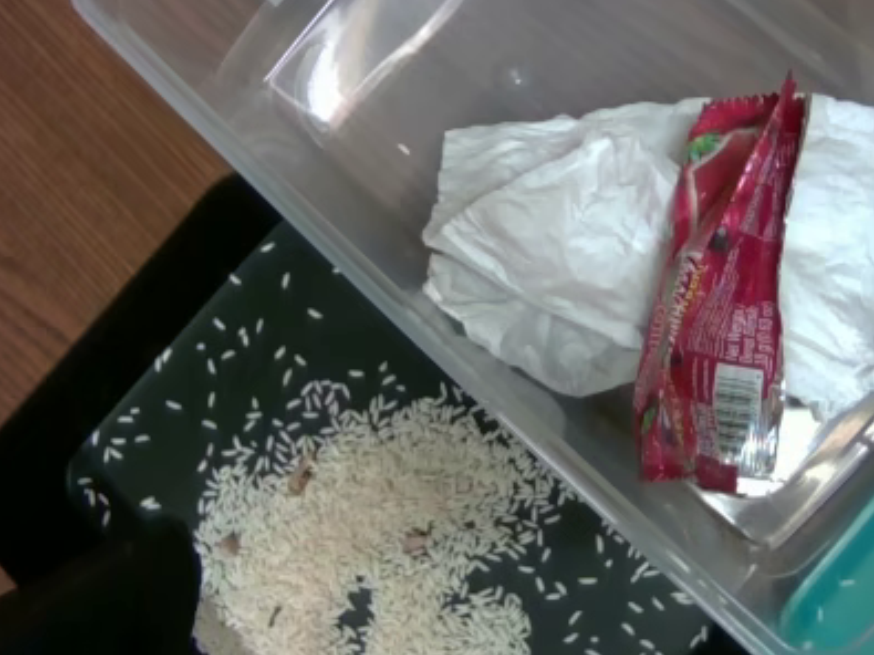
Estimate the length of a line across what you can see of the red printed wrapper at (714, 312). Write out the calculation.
Physical size ≈ 12.9 cm
Edge pixels: (700, 486), (732, 100)
Size in pixels = √((732 − 700)² + (486 − 100)²) = 387 px
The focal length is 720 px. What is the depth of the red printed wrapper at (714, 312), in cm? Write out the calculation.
Distance = focal length × physical size ÷ size in pixels = 720 × 12.9 ÷ 387 = 24.0 cm
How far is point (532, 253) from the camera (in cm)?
23.5
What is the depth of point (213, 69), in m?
0.306
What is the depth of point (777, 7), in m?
0.291
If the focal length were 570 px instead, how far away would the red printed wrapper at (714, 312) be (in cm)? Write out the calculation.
Distance = focal length × physical size ÷ size in pixels = 570 × 12.9 ÷ 387 = 19.0 cm
